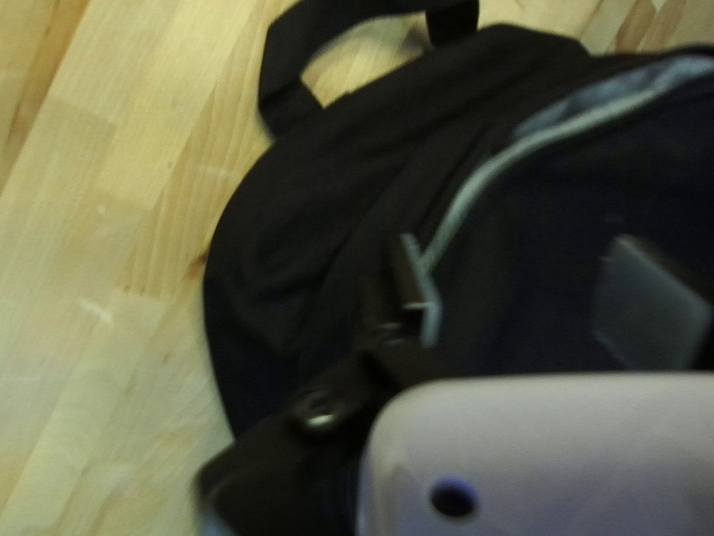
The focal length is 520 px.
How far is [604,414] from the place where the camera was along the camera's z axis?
0.085 m

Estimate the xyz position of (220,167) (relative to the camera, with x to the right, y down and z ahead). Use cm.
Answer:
(-6.5, -4.8, 24.0)

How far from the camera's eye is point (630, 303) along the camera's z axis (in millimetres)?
155

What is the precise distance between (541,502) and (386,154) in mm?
207

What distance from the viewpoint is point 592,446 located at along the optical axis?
0.255 feet

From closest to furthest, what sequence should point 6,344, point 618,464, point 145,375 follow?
point 618,464 → point 6,344 → point 145,375

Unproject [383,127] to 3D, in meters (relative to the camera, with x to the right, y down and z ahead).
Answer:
(0.013, -0.070, 0.259)

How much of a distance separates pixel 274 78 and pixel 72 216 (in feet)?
0.360

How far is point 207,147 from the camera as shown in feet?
0.763

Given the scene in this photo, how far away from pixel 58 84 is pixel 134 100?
2.9 cm

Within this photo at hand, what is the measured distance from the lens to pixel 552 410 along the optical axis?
0.086 metres

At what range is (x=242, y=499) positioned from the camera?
89 millimetres

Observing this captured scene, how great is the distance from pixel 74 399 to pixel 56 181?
0.355 ft

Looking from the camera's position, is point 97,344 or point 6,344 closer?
point 6,344

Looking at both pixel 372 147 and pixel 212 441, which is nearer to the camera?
pixel 372 147

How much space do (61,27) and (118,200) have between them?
2.76 inches

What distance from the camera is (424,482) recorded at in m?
0.074

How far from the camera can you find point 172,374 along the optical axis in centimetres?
26.8

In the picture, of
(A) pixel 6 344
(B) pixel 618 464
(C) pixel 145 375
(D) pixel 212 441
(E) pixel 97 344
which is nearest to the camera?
(B) pixel 618 464

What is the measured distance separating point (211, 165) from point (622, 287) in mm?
172

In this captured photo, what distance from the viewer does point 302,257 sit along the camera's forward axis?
0.796 ft

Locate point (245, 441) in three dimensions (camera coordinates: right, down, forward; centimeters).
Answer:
(-2.2, 3.4, 10.1)
